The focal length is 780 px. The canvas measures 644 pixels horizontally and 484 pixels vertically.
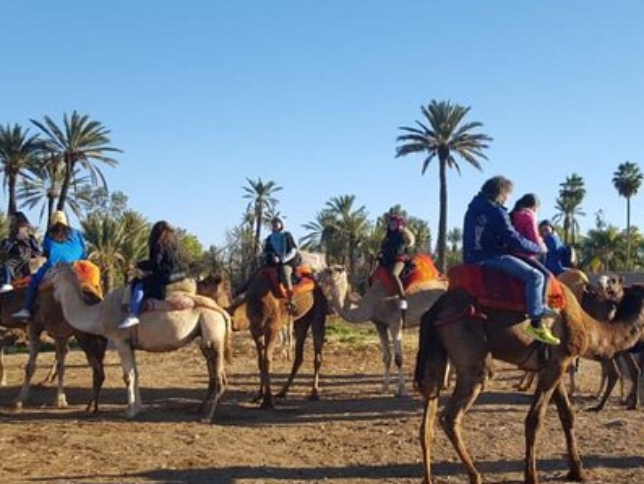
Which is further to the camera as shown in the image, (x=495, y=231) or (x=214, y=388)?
(x=214, y=388)

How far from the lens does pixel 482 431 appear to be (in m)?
9.56

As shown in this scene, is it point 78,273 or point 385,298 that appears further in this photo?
point 385,298

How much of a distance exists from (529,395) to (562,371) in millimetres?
5327

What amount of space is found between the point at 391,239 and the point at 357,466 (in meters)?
5.66

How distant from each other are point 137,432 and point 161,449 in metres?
0.93

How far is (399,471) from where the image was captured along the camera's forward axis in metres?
7.84

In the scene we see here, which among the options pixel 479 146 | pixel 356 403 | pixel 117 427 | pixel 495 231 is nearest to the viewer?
pixel 495 231

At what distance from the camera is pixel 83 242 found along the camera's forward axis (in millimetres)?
11979

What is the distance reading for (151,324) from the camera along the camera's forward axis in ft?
33.4

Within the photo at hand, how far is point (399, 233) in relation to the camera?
13.0 meters

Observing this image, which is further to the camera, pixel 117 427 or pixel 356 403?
pixel 356 403

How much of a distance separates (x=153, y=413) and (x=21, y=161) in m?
38.7

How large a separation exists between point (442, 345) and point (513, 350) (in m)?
0.65

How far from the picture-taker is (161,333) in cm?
1016

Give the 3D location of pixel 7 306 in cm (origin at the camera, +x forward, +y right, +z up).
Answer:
(1250, -504, -103)

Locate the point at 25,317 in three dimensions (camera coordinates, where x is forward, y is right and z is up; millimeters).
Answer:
(11539, -4392, -1118)

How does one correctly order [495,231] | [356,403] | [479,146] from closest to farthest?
1. [495,231]
2. [356,403]
3. [479,146]

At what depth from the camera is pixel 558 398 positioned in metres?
7.42

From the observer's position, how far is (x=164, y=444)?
8.92 meters

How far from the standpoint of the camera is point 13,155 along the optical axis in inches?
1785

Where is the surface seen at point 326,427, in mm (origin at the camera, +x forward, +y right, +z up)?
(10000, 63, -2379)

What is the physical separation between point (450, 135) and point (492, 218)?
148 feet
